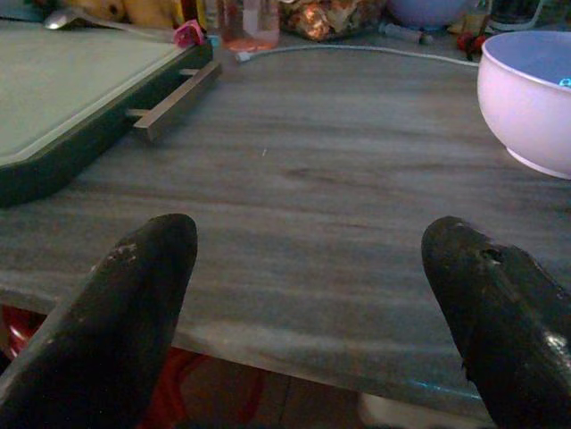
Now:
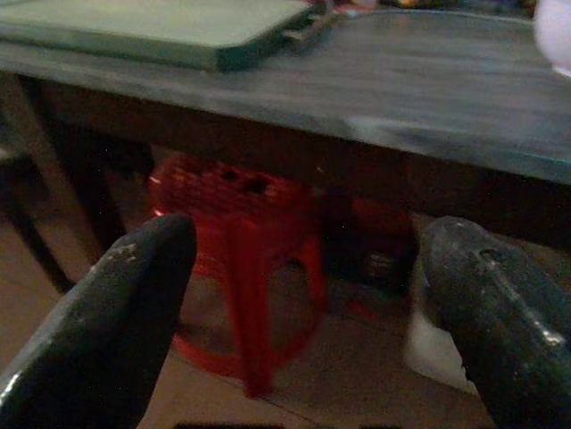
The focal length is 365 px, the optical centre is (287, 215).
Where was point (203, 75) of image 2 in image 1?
out of view
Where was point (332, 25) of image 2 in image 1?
[218, 77]
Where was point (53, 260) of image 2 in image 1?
out of view
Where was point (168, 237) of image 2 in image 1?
on the gripper
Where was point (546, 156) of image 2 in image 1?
hidden
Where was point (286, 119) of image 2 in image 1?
hidden
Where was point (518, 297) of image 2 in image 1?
on the gripper
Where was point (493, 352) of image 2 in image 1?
on the gripper
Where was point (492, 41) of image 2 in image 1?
[422, 98]
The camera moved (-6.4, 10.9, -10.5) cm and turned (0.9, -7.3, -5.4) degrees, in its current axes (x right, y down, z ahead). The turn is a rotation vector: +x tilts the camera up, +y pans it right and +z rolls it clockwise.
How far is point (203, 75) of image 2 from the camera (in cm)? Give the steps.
Same point in image 1: out of view, so can't triangulate
Estimated depth ≈ 32.1 cm
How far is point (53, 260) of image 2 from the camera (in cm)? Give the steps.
Same point in image 1: out of view, so can't triangulate
Estimated depth ≈ 90.4 cm
